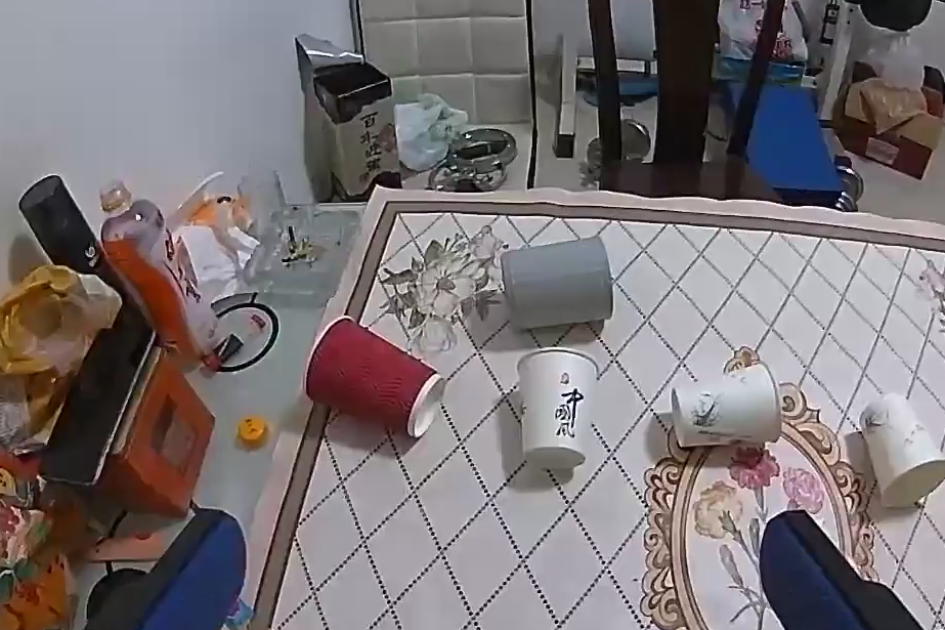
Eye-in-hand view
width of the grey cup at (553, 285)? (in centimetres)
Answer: ~10.4 cm
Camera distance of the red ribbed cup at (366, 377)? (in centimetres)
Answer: ~54.1 cm
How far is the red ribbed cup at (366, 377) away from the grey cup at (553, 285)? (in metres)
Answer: ~0.196 m
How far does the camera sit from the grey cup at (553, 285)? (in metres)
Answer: ~0.596 m
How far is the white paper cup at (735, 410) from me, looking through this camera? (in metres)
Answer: ~0.507 m
